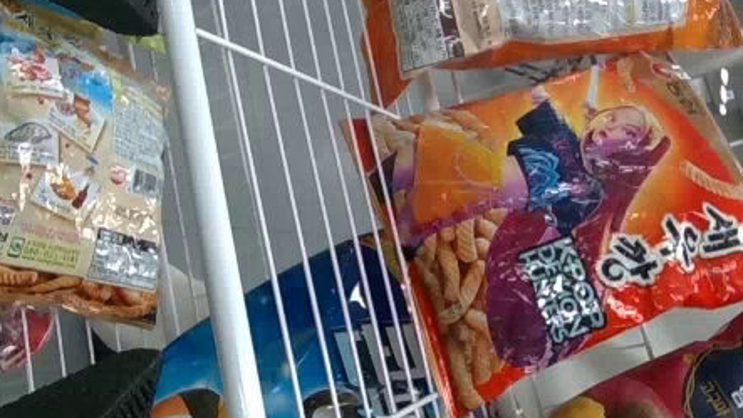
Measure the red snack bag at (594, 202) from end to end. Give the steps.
True size: about 19.5 cm
Edge pixels: (411, 267), (730, 154)
Size in the image = sqrt((730 - 411)^2 + (267 - 154)^2) = 338 px
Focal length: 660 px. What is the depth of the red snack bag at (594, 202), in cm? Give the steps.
Depth = focal length * true size / size in the image = 660 * 19.5 / 338 = 38.1 cm
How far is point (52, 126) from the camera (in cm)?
43.5
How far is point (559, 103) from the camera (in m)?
0.377
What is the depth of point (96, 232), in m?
0.453
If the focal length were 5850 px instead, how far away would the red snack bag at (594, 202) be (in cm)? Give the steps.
Depth = focal length * true size / size in the image = 5850 * 19.5 / 338 = 337.5 cm
